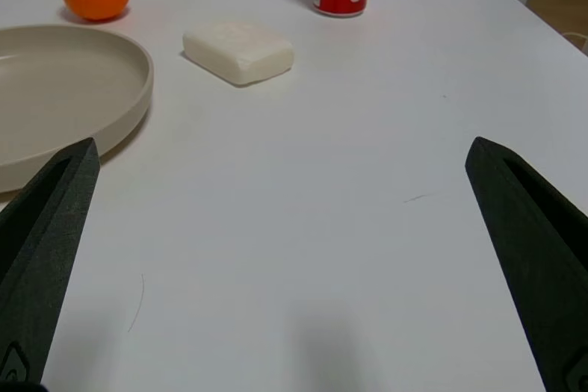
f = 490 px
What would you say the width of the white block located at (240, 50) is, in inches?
3.8 inches
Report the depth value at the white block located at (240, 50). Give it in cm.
39.7 centimetres
